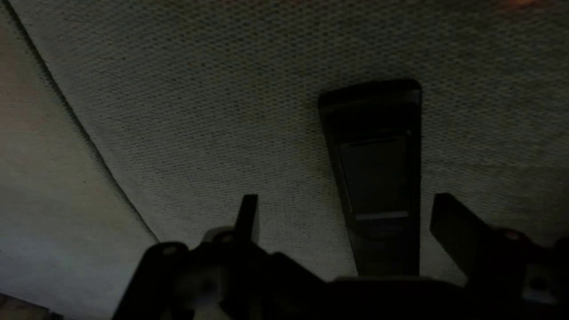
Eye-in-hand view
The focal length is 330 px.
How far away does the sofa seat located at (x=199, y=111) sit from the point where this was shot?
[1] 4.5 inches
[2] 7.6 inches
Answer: 2
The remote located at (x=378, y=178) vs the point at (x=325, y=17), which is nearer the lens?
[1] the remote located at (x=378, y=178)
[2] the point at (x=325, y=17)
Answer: 2
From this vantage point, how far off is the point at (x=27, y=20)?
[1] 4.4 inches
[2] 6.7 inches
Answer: 2
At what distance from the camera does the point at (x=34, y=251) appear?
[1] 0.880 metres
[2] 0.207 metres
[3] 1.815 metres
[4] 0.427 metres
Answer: 4
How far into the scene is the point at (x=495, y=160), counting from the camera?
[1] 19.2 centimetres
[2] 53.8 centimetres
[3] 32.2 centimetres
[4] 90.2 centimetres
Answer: 1
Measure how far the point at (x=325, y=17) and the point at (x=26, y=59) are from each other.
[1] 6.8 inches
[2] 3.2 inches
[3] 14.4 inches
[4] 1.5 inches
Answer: 1
